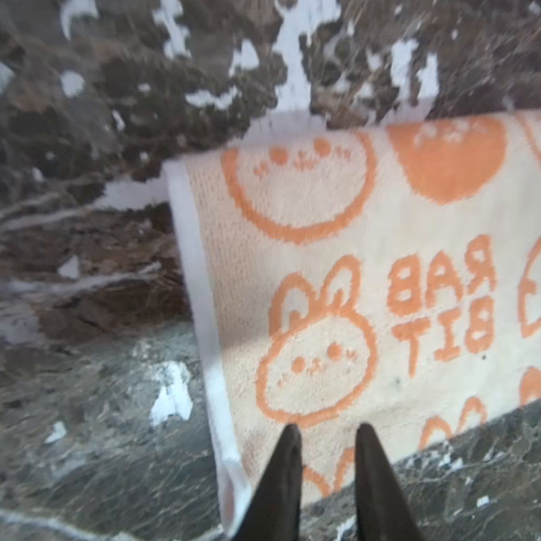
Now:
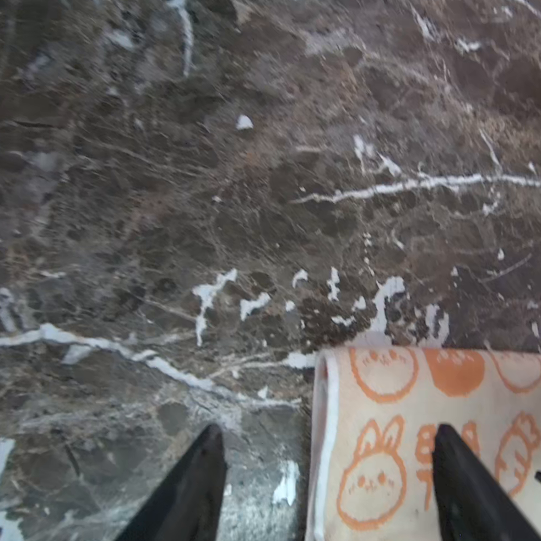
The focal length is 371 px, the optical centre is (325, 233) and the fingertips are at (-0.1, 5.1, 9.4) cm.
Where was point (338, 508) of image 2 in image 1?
[264, 410]
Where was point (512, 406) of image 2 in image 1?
out of view
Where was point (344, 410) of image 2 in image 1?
[226, 273]
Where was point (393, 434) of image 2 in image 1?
[342, 286]
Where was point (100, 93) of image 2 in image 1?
out of view
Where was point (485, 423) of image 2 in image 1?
[505, 232]
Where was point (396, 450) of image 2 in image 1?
[353, 307]
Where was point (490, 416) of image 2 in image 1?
[513, 221]
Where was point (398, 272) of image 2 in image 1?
out of view
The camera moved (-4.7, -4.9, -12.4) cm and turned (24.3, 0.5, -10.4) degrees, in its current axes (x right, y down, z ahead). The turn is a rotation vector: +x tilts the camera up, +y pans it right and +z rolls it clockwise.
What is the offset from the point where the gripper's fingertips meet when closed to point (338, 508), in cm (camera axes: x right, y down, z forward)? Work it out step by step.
Match in image 1: (264, 410)
Lens distortion: small
With the camera's turn undone = (264, 410) rotated by (-24.3, -0.5, 10.4) degrees = (175, 648)
Disparity in x = 175 - 338 = -163 px
Pixels from centre = 175 - 325 = -150 px
Depth = (focal length * move right - pixels from centre * move ahead) / disparity = (371 * (-4.7) - (-150) * (-12.4)) / (-163) = (-1743.7 - 1860) / (-163) = -3603.7 / (-163) = 22.1 cm
Right of the camera ~ 0.8 cm
Down from the camera ~ 15.3 cm
From the fingertips = (right, down, depth) - fingertips = (0.8, 15.3, 22.1) - (-0.1, 5.1, 9.4) = (0.9, 10.2, 12.7) cm
Would closing now pinch that exact spot? no
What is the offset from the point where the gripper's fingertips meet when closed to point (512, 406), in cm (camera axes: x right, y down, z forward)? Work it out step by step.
Match in image 1: out of view, so can't triangulate
Depth ~ 27.8 cm
Right of the camera ~ 14.1 cm
Down from the camera ~ 12.2 cm
From the fingertips = (right, down, depth) - fingertips = (14.1, 12.2, 27.8) - (-0.1, 5.1, 9.4) = (14.2, 7.1, 18.4) cm
Would closing now pinch that exact spot? no
